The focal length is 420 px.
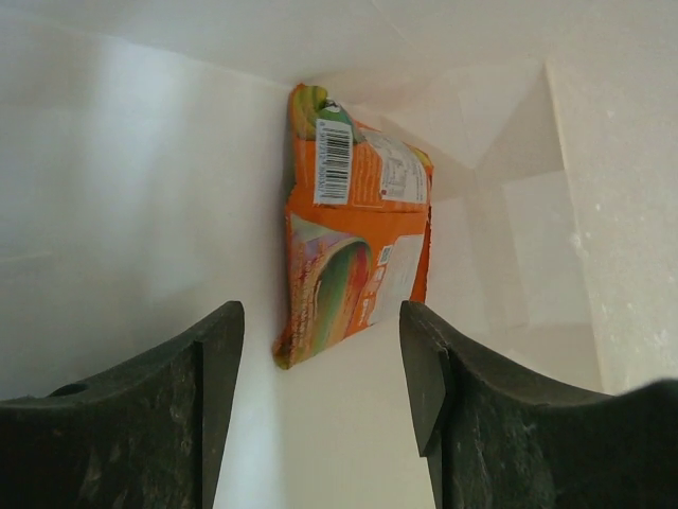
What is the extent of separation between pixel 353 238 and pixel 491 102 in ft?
0.52

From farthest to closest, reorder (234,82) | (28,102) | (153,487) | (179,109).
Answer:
(234,82) → (179,109) → (28,102) → (153,487)

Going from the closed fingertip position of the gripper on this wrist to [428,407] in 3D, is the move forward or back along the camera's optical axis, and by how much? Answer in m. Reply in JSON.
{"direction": "back", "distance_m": 0.042}

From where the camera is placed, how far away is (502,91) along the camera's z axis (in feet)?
0.92

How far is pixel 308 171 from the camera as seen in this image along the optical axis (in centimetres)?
18.5

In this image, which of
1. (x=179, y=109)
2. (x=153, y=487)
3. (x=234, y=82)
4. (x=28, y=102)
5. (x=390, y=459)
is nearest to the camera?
(x=153, y=487)

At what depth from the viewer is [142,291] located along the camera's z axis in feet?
0.43

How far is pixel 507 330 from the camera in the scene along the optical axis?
1.042 feet

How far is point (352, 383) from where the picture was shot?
256 mm

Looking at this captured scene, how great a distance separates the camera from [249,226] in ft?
0.58

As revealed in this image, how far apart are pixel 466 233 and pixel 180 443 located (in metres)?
0.27

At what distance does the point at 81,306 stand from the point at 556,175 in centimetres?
28.4

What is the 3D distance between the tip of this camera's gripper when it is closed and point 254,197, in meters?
0.06

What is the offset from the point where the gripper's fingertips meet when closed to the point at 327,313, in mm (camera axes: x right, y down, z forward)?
(0, 11, 63)

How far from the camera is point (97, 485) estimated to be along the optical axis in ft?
0.20

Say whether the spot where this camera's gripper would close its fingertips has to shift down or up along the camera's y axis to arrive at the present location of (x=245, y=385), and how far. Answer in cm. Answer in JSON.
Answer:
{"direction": "down", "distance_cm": 3.5}

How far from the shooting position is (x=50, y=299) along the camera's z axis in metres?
0.11

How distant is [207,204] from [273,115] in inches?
2.57

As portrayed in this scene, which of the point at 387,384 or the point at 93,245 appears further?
the point at 387,384

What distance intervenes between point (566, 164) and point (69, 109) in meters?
0.28

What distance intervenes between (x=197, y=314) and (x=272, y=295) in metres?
0.04

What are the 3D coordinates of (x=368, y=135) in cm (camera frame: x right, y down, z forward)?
(1.4, -6.3, 21.9)

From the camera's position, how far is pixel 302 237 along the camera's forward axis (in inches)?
7.44

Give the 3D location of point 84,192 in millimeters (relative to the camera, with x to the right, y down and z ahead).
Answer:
(-73, -18, 117)

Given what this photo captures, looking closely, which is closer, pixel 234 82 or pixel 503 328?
pixel 234 82

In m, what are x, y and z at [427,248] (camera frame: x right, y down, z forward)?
(0.060, -0.005, 0.292)

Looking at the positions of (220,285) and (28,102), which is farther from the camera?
(220,285)
